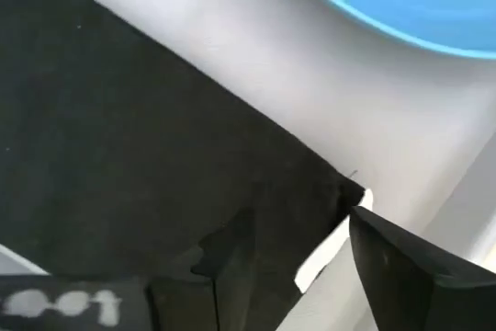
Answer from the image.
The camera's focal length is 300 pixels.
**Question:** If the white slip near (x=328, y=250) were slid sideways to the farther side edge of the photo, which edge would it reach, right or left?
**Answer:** left

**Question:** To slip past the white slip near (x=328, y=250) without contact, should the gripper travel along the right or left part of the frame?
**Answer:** left

